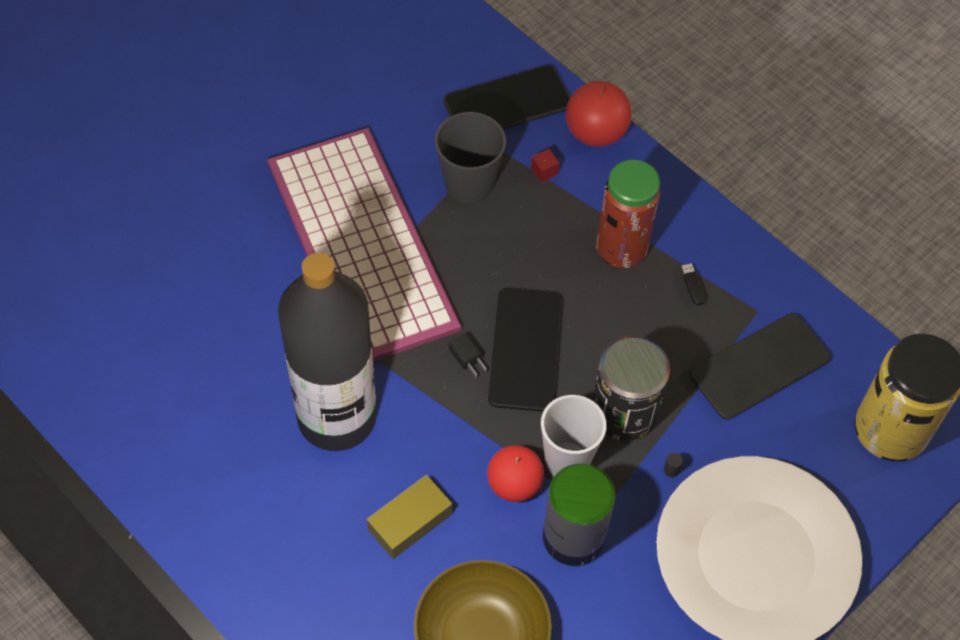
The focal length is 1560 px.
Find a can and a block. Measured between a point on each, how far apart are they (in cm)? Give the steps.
Can: pixel (631, 386), depth ≈ 162.2 cm
Block: pixel (409, 517), depth ≈ 163.1 cm
Offset in the image plane ≈ 26.9 cm
Depth offset = 163.1 − 162.2 = 0.9 cm
Distance = √(offset in the image plane² + depth offset²) = √(26.9² + 0.9²) = 26.9 cm
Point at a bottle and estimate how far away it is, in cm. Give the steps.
Pixel: (329, 355)
Opposite edges: (285, 355), (371, 348)
Apparent size = √((371 − 285)² + (355 − 348)²) = 86 px
Physical size ≈ 8.5 cm
Depth = focal length × physical size / apparent size = 1560 × 8.5 / 86 = 154.2 cm
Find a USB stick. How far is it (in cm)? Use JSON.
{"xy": [693, 285], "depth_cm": 180.4}
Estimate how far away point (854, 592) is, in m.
1.612
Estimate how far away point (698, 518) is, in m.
1.662
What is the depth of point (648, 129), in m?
2.795
